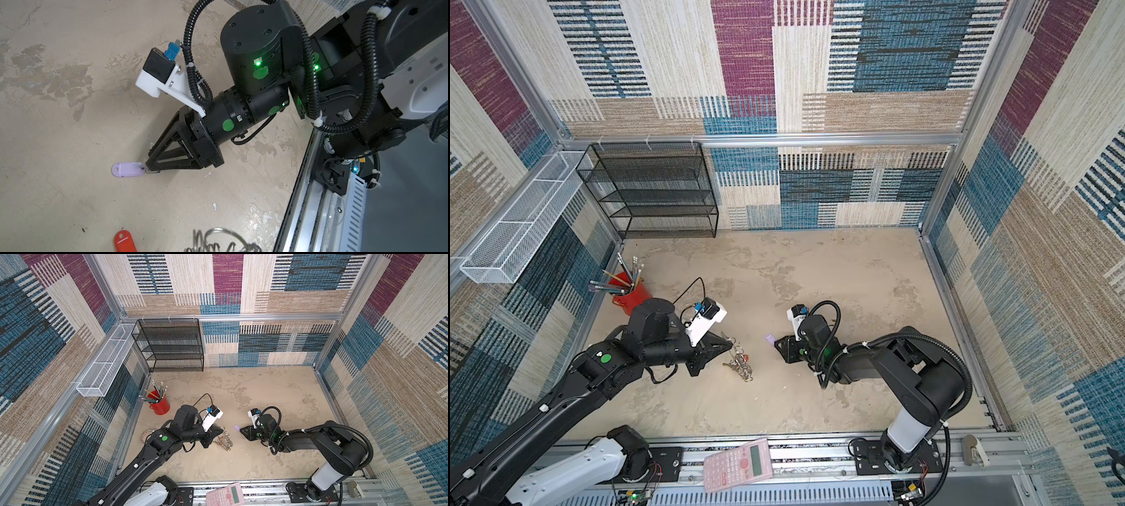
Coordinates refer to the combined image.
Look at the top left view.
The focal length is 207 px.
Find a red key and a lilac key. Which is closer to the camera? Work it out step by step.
Red key: pixel (125, 247), depth ~ 27.0 cm
Lilac key: pixel (127, 169), depth ~ 31.5 cm
Depths: 27.0 < 31.5
Closer to the camera: red key
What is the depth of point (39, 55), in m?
0.365
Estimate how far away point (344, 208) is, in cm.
38.3
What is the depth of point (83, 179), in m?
0.294
